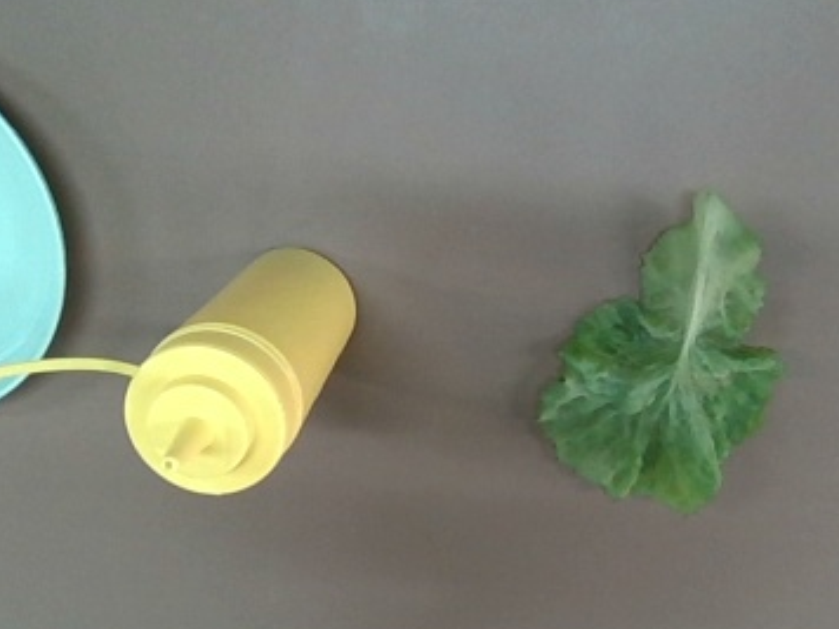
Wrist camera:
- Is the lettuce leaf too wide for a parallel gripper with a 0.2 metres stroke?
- nope
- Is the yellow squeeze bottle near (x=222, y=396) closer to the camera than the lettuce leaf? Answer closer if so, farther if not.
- closer
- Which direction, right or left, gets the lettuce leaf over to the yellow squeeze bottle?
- left
